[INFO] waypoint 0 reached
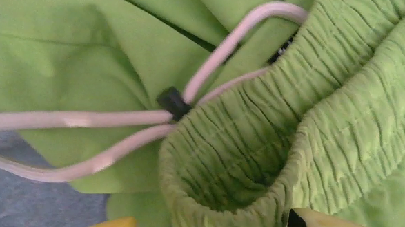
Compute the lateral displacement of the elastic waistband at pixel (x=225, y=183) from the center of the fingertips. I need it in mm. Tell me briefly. Probably 6 millimeters to the right.
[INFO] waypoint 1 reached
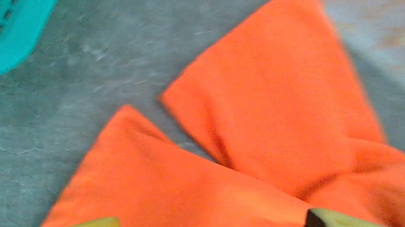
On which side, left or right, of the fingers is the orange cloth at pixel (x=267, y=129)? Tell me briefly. Right for the orange cloth at pixel (x=267, y=129).
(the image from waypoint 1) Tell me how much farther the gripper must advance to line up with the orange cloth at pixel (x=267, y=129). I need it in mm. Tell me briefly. Approx. 215 millimeters.
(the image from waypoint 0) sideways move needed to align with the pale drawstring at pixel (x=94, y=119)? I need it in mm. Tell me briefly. That's 55 millimeters to the left.
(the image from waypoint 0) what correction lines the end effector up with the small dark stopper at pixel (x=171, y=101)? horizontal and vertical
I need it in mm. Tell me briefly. Correction is 19 millimeters to the left and 26 millimeters up.
